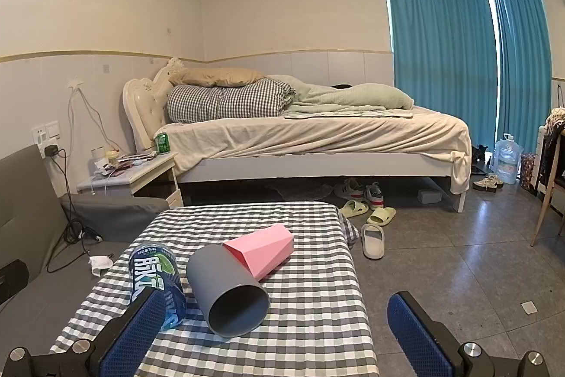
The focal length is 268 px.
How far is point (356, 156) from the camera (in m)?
1.418
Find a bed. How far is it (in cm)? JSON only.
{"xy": [313, 138], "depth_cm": 142.8}
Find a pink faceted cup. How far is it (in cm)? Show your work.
Position in the image: (262, 249)
Edges: (251, 233), (278, 265)
Size in pixels = √((278 - 251)² + (265 - 233)²) = 42 px
Actual size ≈ 5.7 cm
Distance = focal length · actual size / size in pixels = 268 · 5.7 / 42 = 36.4 cm
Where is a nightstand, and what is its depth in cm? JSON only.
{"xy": [131, 178], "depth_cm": 106.6}
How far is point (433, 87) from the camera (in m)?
2.440
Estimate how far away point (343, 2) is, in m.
2.184
